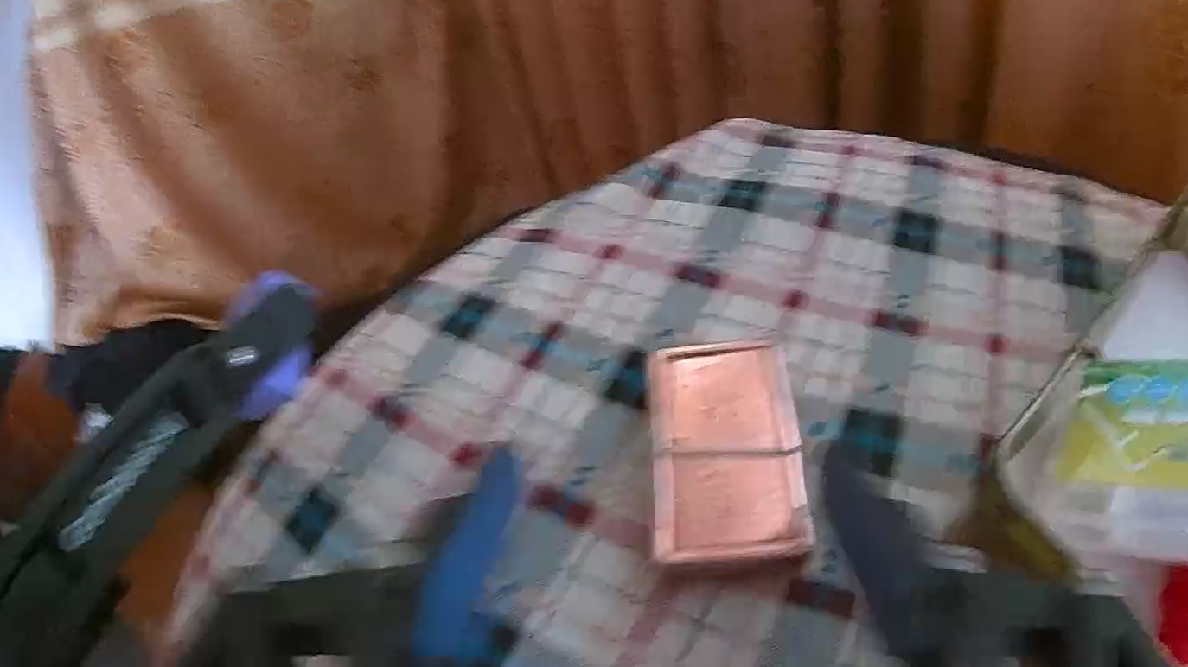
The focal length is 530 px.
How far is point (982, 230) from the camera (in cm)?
21.0
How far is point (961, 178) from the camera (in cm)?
23.3
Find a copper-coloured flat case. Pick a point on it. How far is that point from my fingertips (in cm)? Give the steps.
Where the fingertips would meet: at (671, 458), depth: about 12.9 cm
Copper-coloured flat case: at (724, 466), depth: about 14.4 cm
Ahead = object depth - fingertip depth = 14.4 - 12.9 = 1.5 cm
Right of the fingertips: about 1.5 cm
Down from the fingertips: about 0.7 cm
Distance = sqrt(ahead^2 + right^2 + down^2) = sqrt(1.5^2 + 1.5^2 + 0.7^2) = 2.2 cm
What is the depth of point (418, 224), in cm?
100.7
